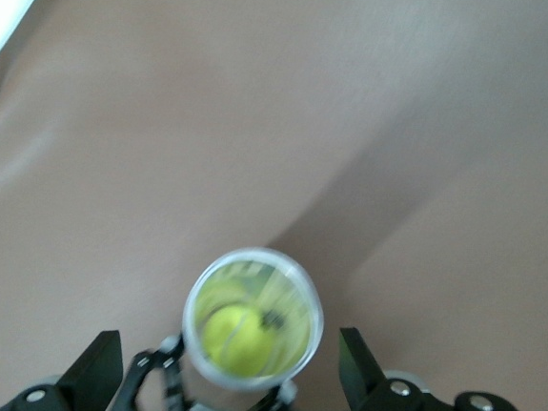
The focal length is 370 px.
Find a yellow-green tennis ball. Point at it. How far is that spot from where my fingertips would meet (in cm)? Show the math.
Where the fingertips would meet: at (230, 335), depth ≈ 16.4 cm
Yellow-green tennis ball: at (236, 341), depth ≈ 21.7 cm
Ahead = object depth - fingertip depth = 21.7 - 16.4 = 5.3 cm
Right of the fingertips ≈ 0.0 cm
Down from the fingertips ≈ 2.3 cm
Straight-line distance = √(ahead² + right² + down²) = √(5.3² + 0.0² + 2.3²) = 5.8 cm
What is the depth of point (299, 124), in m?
0.37
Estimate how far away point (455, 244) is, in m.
0.36
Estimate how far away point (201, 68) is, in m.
0.38
